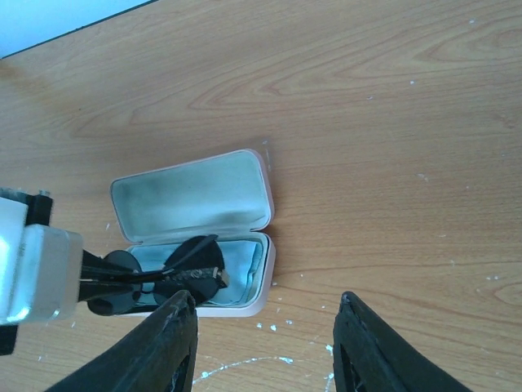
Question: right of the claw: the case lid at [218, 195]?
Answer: no

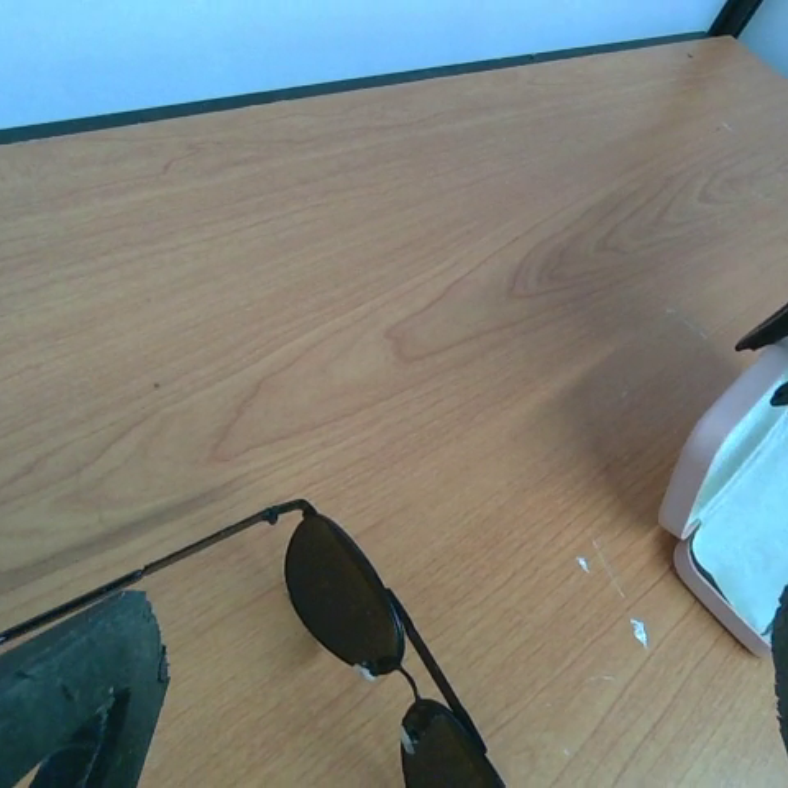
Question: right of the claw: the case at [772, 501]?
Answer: yes

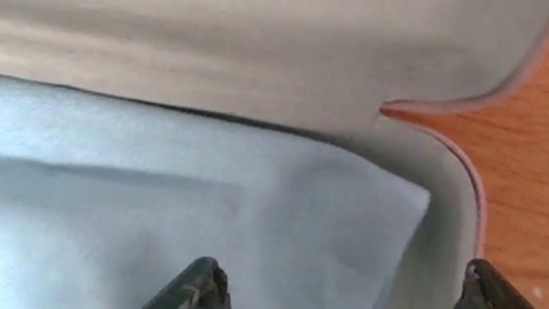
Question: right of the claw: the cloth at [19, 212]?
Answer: no

